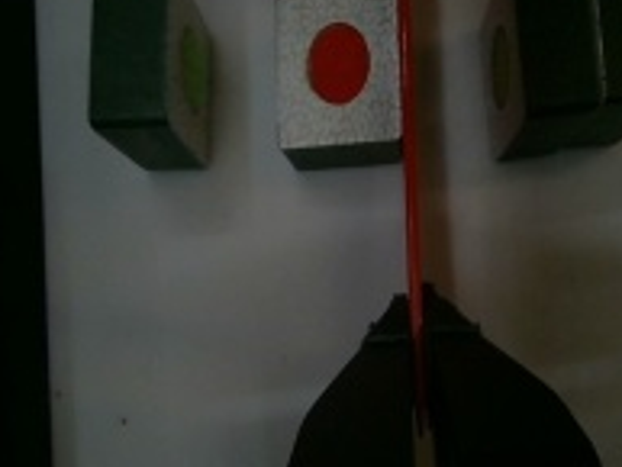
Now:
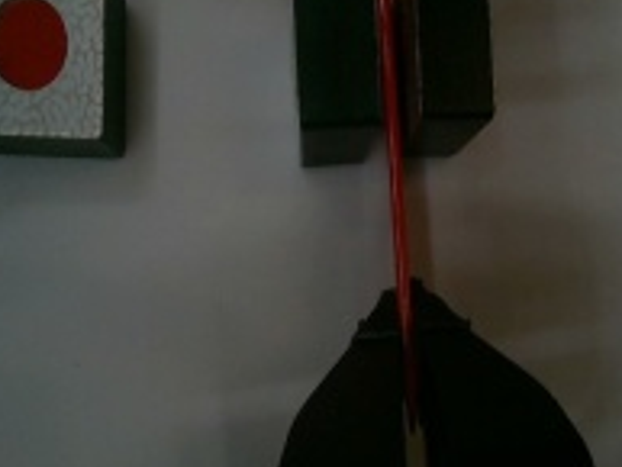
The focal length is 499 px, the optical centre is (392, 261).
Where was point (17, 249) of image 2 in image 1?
[256, 276]
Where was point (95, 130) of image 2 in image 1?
moved
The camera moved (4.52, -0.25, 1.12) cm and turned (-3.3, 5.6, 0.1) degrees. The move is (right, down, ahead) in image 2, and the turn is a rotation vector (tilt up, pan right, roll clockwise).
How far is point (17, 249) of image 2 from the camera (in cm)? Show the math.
Match in image 1: (256, 276)
Lens distortion: small
Without the rotation = (256, 276) rotated by (3.3, -5.6, -0.1) degrees = (202, 248)
Parallax in x = 202 - 17 = 185 px
Pixels from centre = 202 - 392 = -190 px
Depth = (focal length × move right - pixels from centre × move ahead) / parallax = (499 × 4.52 - (-190) × 1.12) / 185 = (2255.48 - (-212.8)) / 185 = 2468.28 / 185 = 13.3 cm
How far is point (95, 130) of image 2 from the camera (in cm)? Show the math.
Match in image 1: it moved, so can't triangulate
Depth by eye ≈ 11.6 cm
